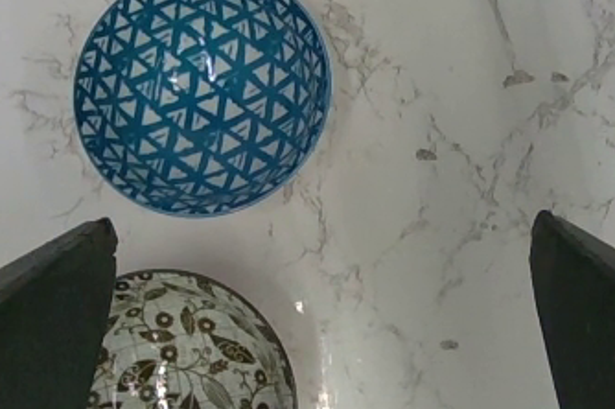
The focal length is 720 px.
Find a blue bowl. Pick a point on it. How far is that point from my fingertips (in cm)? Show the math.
Where the fingertips would meet: pixel (321, 232), depth ≈ 14.9 cm
Blue bowl: pixel (203, 89), depth ≈ 37.4 cm
Ahead = object depth - fingertip depth = 37.4 - 14.9 = 22.5 cm
Right of the fingertips ≈ -6.4 cm
Down from the fingertips ≈ -4.6 cm
Distance = √(ahead² + right² + down²) = √(22.5² + (-6.4)² + (-4.6)²) = 23.8 cm
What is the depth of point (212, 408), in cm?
34.4
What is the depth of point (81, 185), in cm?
38.0
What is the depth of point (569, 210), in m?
0.359
